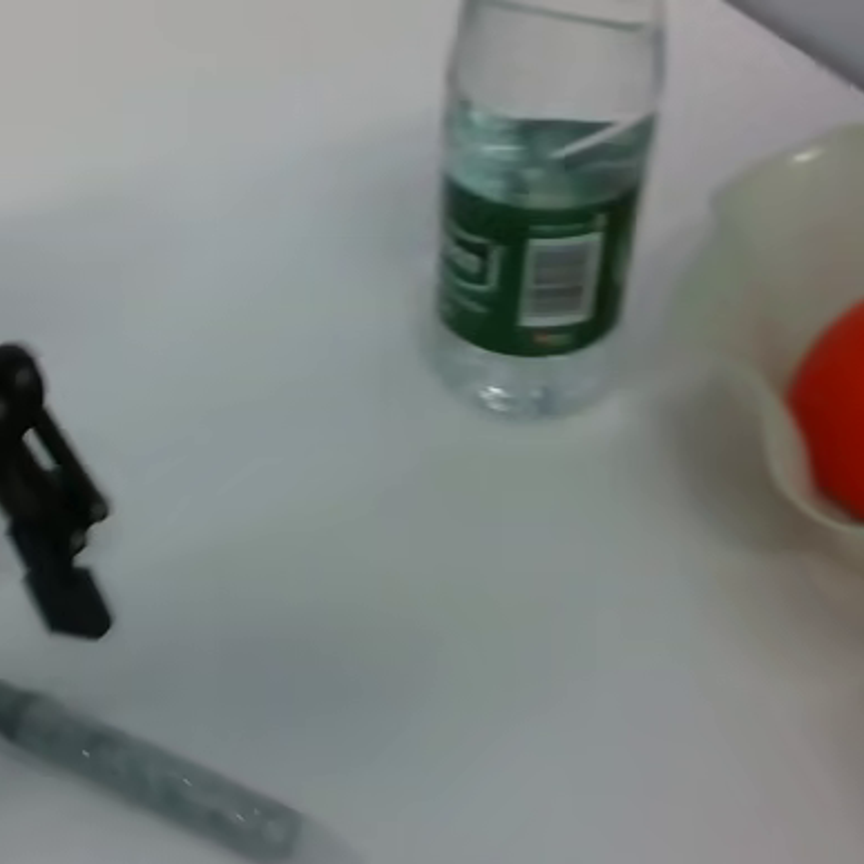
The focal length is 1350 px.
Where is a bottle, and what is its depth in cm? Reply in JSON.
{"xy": [554, 79], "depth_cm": 35.6}
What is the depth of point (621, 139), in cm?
36.7
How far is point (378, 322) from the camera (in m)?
0.47
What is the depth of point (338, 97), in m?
0.58
